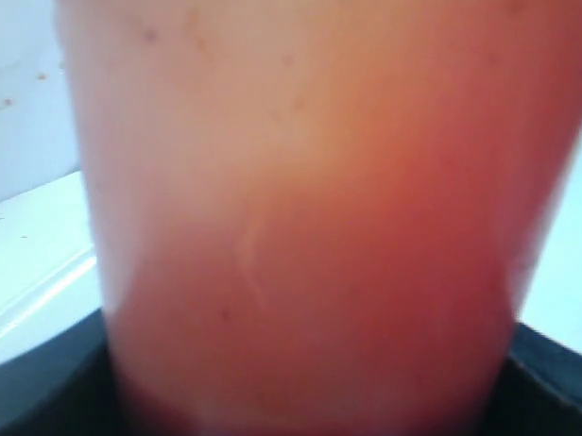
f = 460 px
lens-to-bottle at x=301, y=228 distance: 5.9 cm
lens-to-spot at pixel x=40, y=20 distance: 43.5 cm
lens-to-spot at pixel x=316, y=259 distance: 6.0 cm
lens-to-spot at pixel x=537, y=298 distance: 33.7 cm
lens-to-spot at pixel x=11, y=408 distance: 6.4 cm
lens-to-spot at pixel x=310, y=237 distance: 5.9 cm
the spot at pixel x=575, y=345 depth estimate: 29.9 cm
